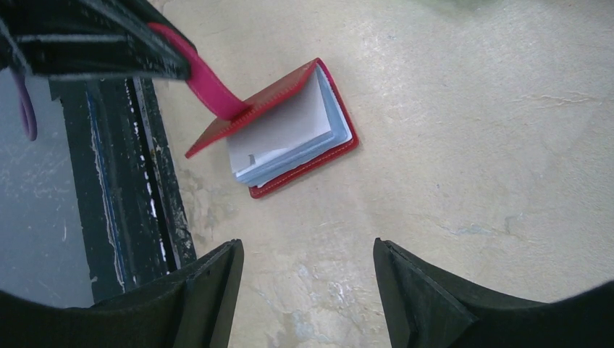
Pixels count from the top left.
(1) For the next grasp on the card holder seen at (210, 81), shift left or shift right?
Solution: Left.
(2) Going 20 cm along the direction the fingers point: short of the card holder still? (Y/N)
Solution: N.
